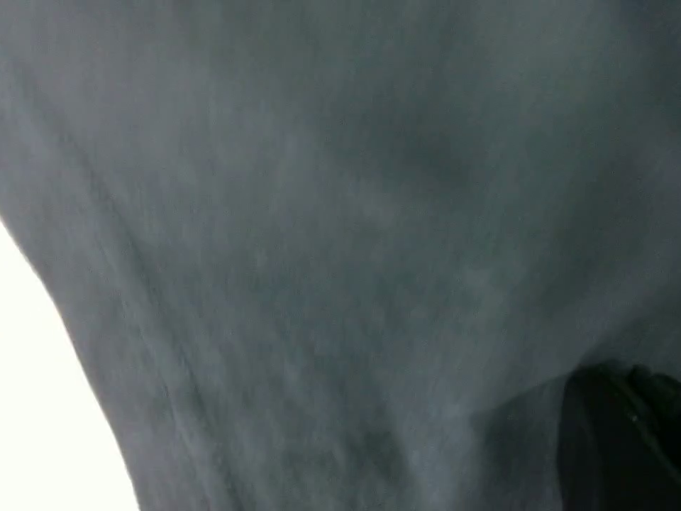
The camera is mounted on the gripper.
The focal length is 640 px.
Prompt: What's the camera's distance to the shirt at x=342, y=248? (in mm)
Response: It's about 135 millimeters away.

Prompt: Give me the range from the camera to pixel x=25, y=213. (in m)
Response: That's 0.13 meters.

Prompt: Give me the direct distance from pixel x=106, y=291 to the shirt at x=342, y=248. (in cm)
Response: About 5 centimeters apart.

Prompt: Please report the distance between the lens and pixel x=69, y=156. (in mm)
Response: It's 131 millimeters away.

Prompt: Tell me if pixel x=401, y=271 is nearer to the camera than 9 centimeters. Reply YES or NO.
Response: NO.

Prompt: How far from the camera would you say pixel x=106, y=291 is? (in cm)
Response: Its depth is about 14 centimeters.

